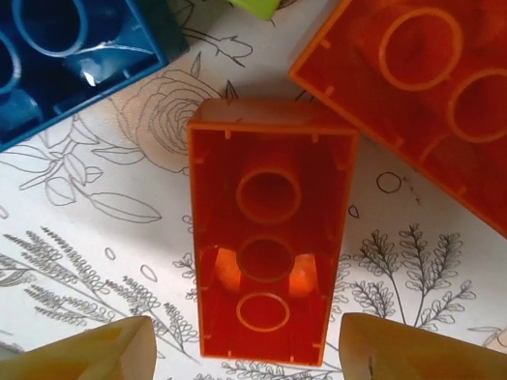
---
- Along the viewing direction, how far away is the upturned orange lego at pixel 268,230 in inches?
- 3.2 in.
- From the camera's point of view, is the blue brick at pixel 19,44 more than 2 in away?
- Yes.
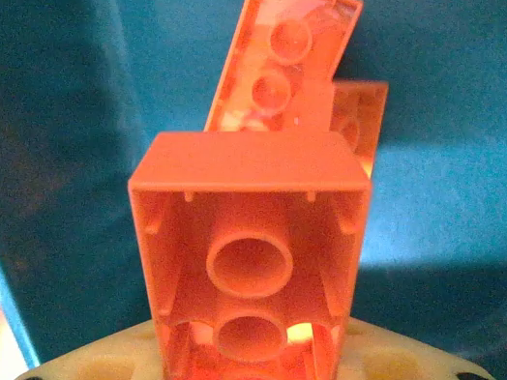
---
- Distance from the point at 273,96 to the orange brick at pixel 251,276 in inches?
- 2.5 in.
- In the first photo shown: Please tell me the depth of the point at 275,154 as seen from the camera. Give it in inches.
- 3.1 in.
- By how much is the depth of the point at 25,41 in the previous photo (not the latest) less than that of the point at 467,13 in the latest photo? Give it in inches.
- 1.6 in.
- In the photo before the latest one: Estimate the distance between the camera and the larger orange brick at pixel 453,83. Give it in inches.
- 2.6 in.
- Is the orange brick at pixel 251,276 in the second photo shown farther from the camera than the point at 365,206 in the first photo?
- No.
